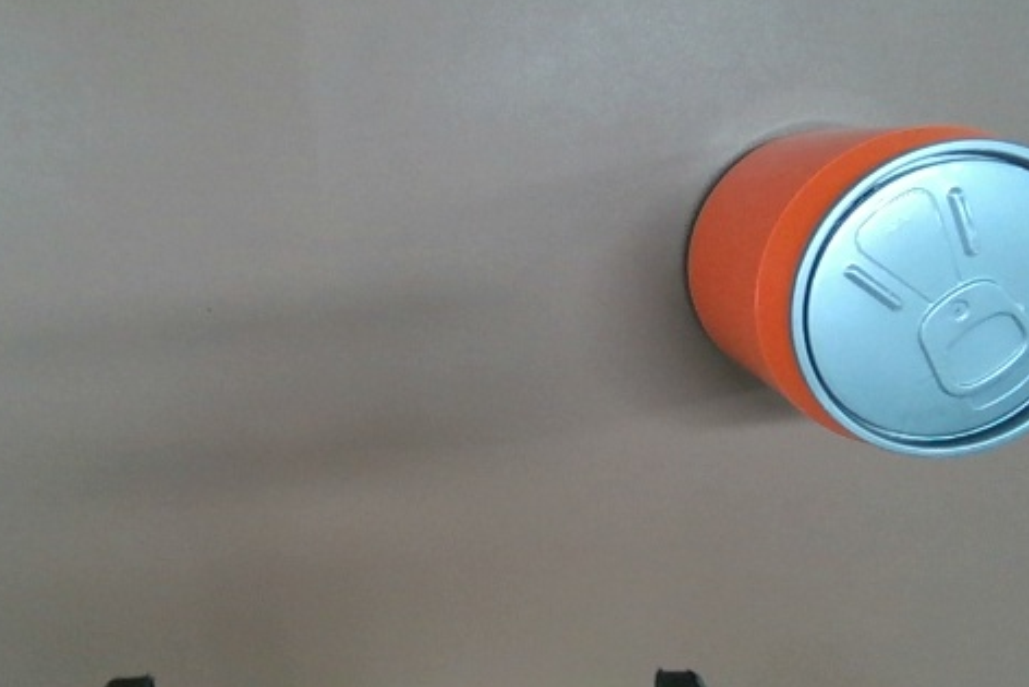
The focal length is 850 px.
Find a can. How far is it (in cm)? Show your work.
Pixel: (910, 278)
Endpoints: (850, 434), (952, 128)
Apparent size = √((952 - 850)² + (434 - 128)²) = 323 px
Real size ≈ 15.9 cm
Distance = focal length × real size / apparent size = 850 × 15.9 / 323 = 41.8 cm
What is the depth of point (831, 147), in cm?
46.8
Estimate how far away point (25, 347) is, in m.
0.653
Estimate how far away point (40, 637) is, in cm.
72.2
